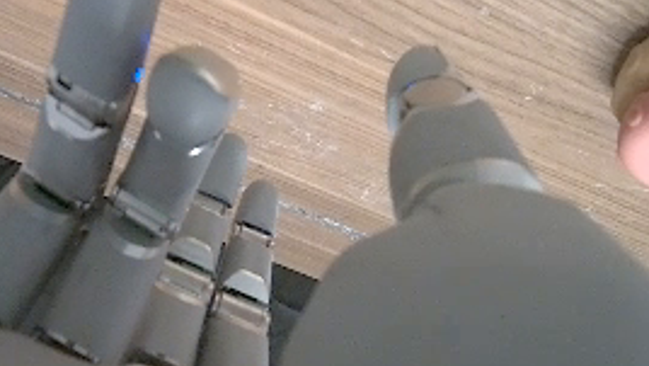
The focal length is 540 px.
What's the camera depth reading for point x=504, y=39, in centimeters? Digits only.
24.8
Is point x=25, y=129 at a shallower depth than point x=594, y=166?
No
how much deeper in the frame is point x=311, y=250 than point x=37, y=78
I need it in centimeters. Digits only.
26.1
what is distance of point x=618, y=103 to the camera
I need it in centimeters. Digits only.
23.9
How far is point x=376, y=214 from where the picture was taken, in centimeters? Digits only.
47.7
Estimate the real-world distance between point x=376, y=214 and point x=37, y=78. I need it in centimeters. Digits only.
29.4
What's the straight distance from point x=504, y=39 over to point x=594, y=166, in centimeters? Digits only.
11.1
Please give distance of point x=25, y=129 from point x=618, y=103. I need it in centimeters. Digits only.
49.2
